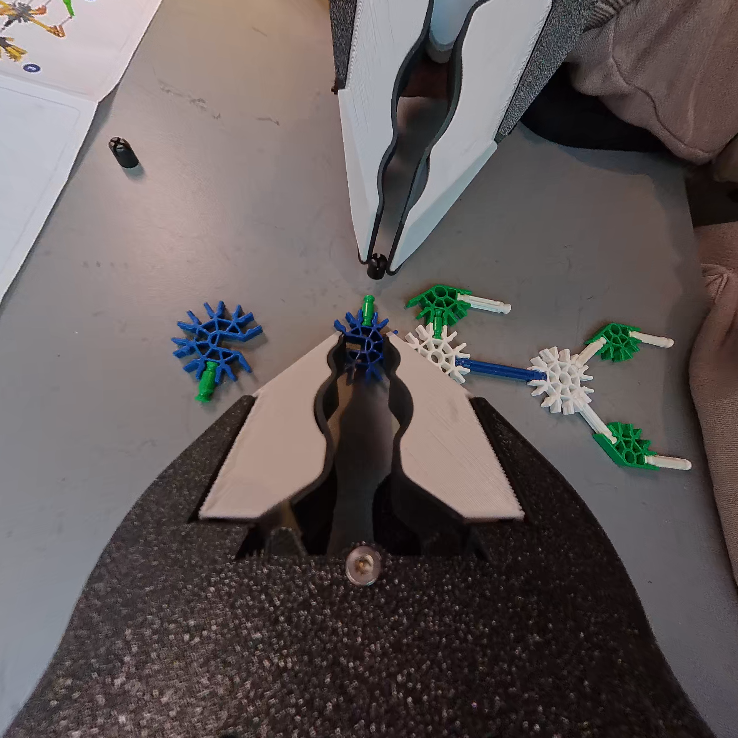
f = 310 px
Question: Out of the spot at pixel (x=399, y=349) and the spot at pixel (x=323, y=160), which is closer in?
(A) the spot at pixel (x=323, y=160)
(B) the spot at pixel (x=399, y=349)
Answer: (B)

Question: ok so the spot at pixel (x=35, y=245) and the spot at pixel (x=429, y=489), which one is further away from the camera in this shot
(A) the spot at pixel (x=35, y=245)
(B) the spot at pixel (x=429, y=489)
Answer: (A)

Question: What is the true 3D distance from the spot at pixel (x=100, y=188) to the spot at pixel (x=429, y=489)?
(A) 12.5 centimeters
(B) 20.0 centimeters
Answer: (B)

